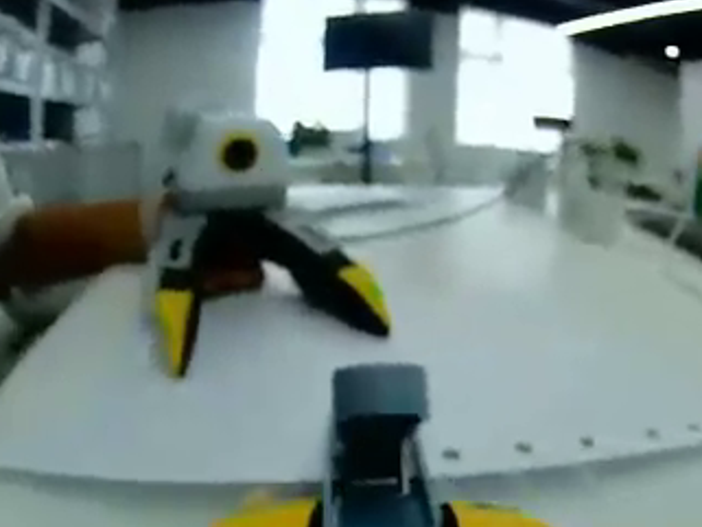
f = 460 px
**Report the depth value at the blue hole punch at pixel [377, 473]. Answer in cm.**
About 11.4 cm from the camera.

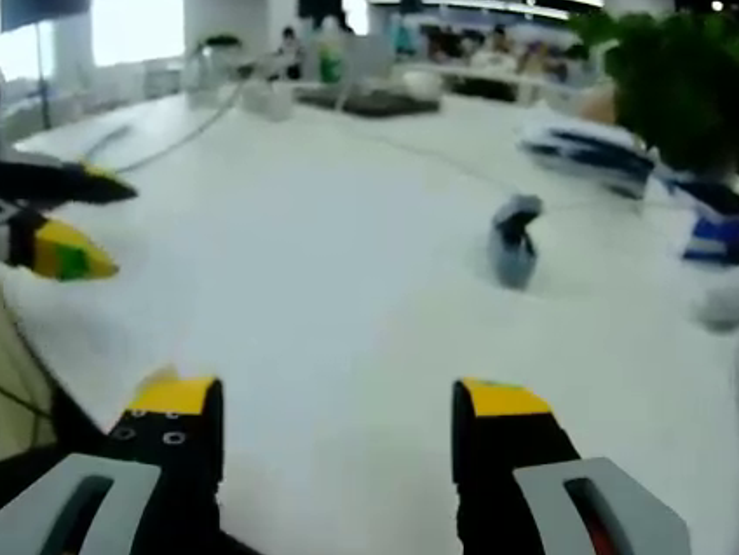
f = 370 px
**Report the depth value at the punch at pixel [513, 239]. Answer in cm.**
About 25.0 cm from the camera.

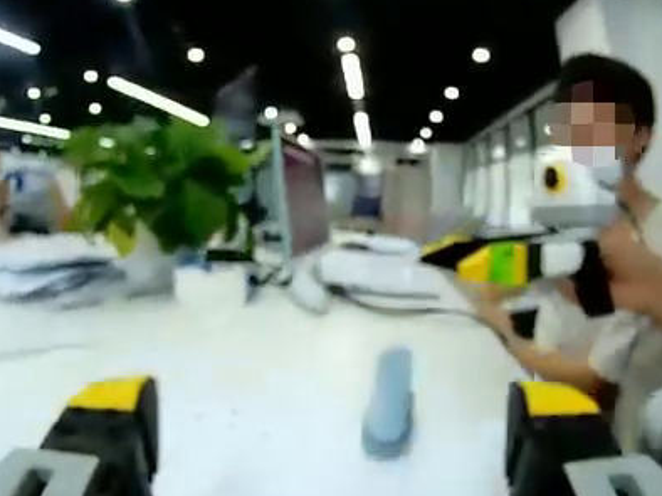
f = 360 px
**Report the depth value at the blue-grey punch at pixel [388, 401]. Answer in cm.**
About 19.1 cm from the camera.

